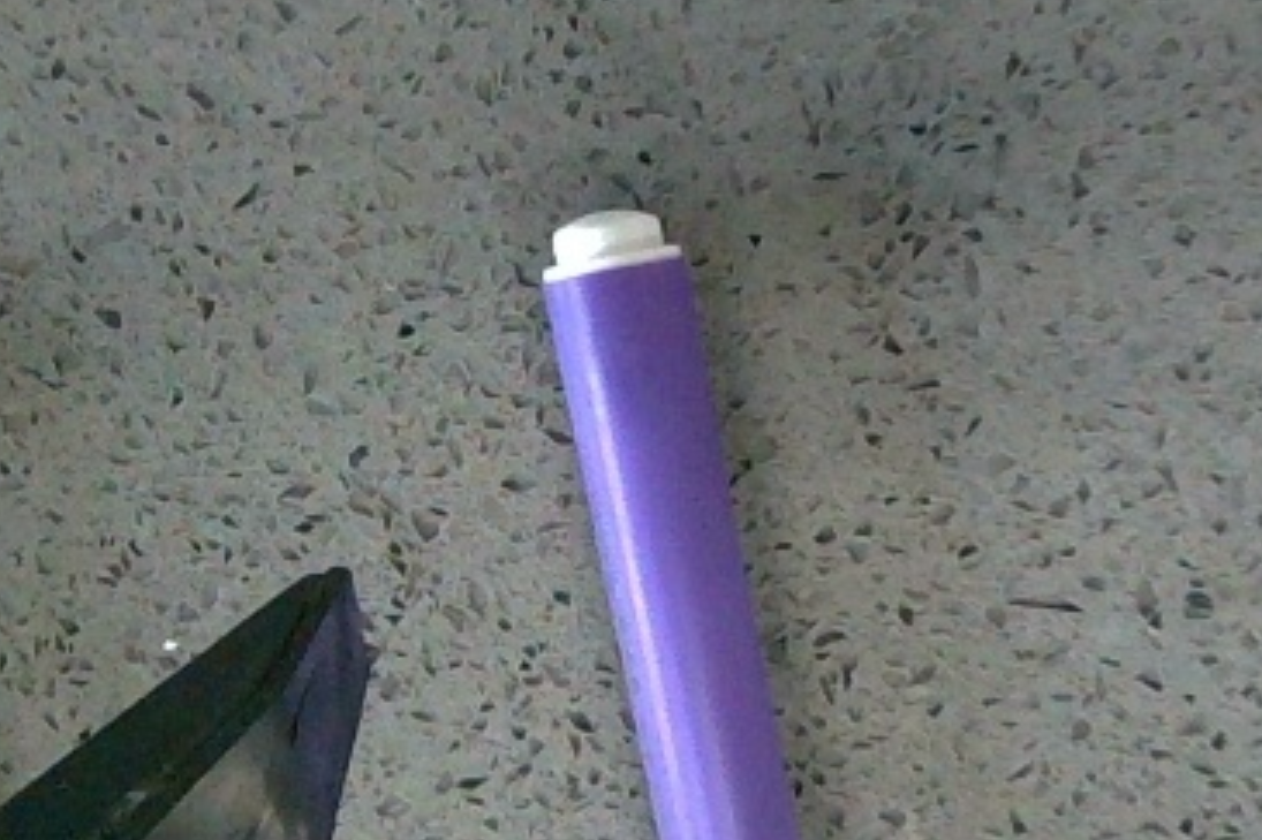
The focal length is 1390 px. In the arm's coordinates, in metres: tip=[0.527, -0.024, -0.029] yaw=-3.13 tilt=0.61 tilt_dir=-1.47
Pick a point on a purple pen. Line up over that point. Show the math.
Purple pen: at (617, 285)
Where the gripper would land: (874, 571)
Gap right in the image: about -0.028 m
Gap up in the image: about 0.030 m
Image right, in the arm's axes = (cos(yaw), sin(yaw)) = (cos(-3.13), sin(-3.13)) = (-1.000, -0.012)
Image up, in the arm's axes = (-sin(yaw), cos(yaw)) = (0.012, -1.000)
Move = gap right * image right + gap up * image up = -0.028 * (-1.000, -0.012) + 0.030 * (0.012, -1.000) = (0.028, -0.030) m
Target = tip + move = (0.527, -0.024) + (0.028, -0.030) = (0.555, -0.054) m
Length of the move = sqrt(0.028^2 + (-0.030)^2) = 0.041 m
Lined up before the move (within 0.02 m)? 0.041 >= 0.02, so no
